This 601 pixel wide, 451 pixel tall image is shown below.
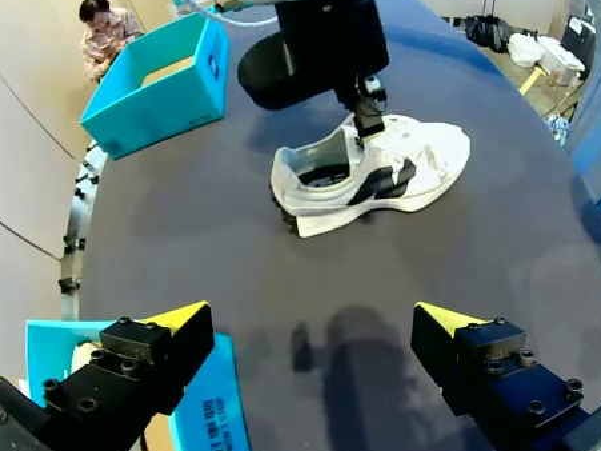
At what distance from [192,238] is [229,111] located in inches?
11.03

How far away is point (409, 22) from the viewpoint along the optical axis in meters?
0.596

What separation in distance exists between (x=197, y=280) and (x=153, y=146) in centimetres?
34.1

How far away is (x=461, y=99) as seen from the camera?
43.8 cm

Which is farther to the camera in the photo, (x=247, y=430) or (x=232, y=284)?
(x=232, y=284)

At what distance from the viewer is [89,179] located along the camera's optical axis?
1.720 meters

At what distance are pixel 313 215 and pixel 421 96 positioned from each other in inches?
12.98

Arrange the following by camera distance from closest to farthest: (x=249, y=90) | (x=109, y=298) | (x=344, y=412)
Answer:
(x=249, y=90), (x=344, y=412), (x=109, y=298)

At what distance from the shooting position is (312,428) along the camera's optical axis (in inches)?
10.81

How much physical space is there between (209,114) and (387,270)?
17.11 inches

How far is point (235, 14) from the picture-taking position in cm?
81.7

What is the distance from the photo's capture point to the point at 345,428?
26.8 centimetres

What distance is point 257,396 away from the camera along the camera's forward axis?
0.303m

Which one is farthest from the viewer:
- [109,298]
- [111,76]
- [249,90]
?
[111,76]

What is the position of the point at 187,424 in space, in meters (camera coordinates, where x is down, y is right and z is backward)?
(0.180, -0.102, -0.191)

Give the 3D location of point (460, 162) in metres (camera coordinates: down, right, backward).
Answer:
(-0.083, 0.217, -0.331)

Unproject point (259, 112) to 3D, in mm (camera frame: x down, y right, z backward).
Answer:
(-218, -83, -514)

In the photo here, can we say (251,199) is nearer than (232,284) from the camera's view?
No

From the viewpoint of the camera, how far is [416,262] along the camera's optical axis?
13.34 inches

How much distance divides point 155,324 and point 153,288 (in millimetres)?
369

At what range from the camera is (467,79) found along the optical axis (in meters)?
0.461

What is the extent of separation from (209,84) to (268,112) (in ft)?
0.430

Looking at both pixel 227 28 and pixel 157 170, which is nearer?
pixel 157 170
